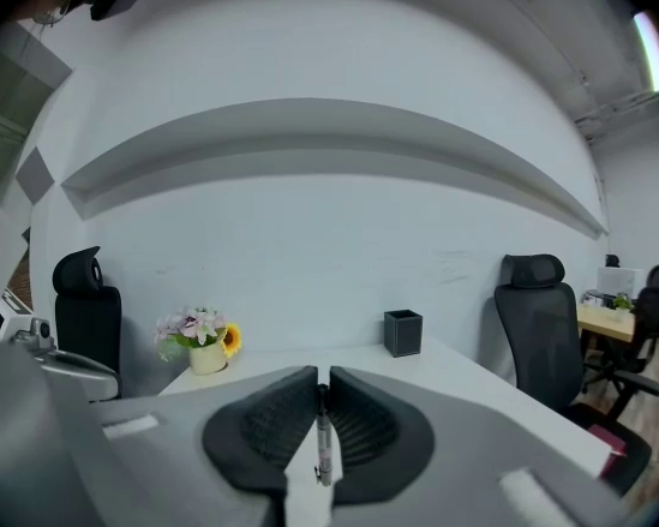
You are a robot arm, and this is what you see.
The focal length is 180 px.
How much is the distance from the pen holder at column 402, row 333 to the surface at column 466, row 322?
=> About 401 mm apart.
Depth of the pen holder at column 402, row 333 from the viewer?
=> Estimated at 466 mm.
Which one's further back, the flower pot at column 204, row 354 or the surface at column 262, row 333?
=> Farther: the surface at column 262, row 333
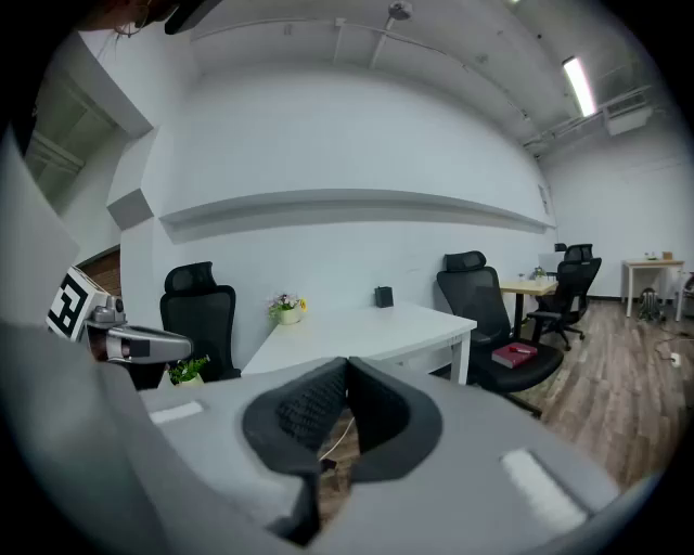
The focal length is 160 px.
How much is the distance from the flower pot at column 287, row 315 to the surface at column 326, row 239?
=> About 517 mm apart.
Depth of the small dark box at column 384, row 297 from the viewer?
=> Estimated at 972 mm.
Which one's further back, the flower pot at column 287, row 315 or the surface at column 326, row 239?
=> Farther: the surface at column 326, row 239
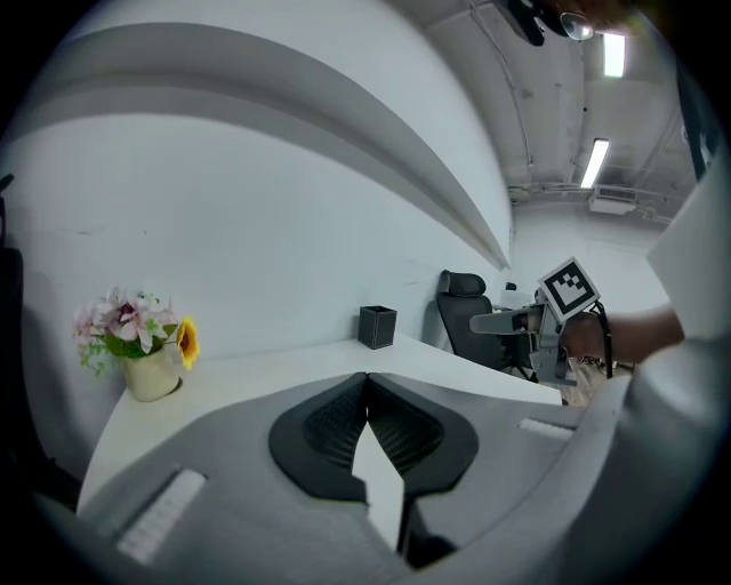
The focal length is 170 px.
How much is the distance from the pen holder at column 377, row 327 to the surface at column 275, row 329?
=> About 285 mm apart.
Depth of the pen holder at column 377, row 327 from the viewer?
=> Estimated at 505 mm.
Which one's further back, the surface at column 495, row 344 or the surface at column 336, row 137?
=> Farther: the surface at column 495, row 344
